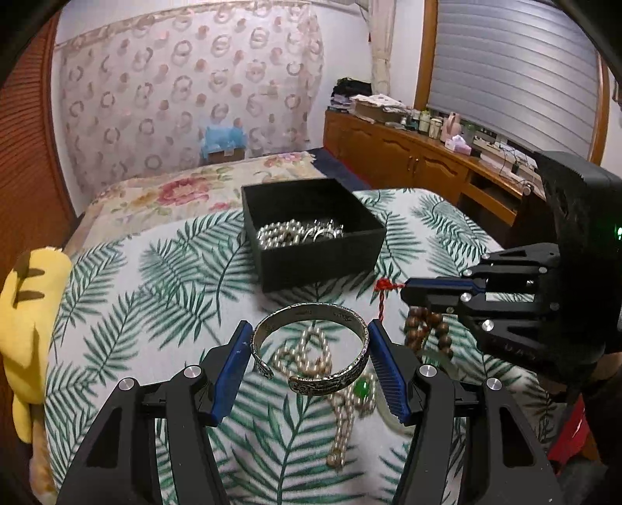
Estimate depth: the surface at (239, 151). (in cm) 170.4cm
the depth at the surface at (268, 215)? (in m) 0.304m
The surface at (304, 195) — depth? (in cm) 30.7cm
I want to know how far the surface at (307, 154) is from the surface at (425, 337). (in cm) 144.5cm
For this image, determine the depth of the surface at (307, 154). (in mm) 1417mm
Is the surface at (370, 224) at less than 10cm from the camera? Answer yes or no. No
